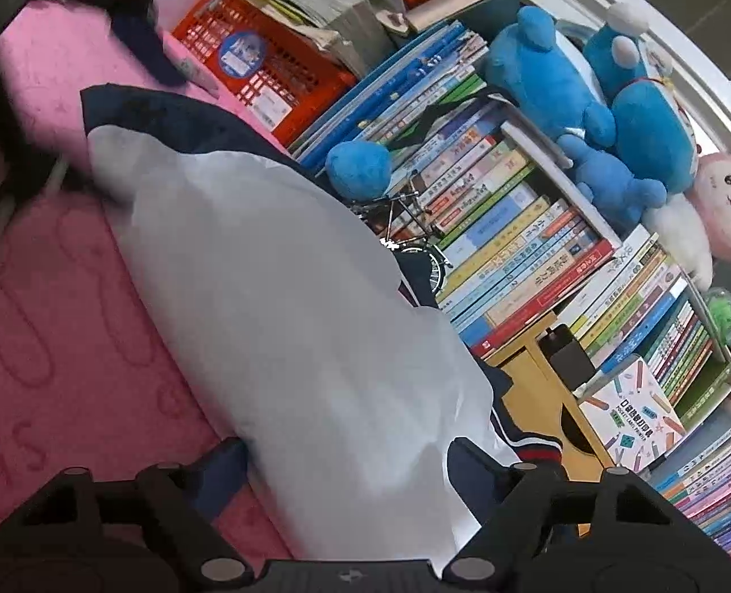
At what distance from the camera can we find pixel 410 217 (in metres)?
0.504

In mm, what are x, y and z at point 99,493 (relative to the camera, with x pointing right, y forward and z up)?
(-55, 68, -39)

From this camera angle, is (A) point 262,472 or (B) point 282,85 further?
(B) point 282,85

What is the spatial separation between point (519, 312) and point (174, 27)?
2.287ft

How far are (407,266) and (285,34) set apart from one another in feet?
1.214

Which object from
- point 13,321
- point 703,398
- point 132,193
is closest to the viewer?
point 13,321

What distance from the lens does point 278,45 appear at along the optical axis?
19.96 inches

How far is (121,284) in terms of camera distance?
0.164 meters

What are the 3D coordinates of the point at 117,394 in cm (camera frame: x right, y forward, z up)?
(-8.7, 12.8, -3.2)

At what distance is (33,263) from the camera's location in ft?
0.425

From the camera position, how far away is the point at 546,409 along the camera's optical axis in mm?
420

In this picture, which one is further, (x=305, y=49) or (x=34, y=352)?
(x=305, y=49)

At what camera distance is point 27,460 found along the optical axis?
0.280ft

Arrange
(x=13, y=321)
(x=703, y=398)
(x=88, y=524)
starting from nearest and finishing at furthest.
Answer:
(x=88, y=524)
(x=13, y=321)
(x=703, y=398)

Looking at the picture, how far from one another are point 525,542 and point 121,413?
0.420 ft

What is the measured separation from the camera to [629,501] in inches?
2.72

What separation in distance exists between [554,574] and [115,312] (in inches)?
6.66

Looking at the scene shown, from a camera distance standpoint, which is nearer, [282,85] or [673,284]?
[673,284]

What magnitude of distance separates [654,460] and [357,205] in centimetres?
45.5

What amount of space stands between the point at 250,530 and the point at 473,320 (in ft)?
1.322

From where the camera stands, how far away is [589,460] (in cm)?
40.0

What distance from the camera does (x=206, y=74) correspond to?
49.6 cm

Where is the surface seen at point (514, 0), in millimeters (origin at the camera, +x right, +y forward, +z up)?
(192, 429, 389)
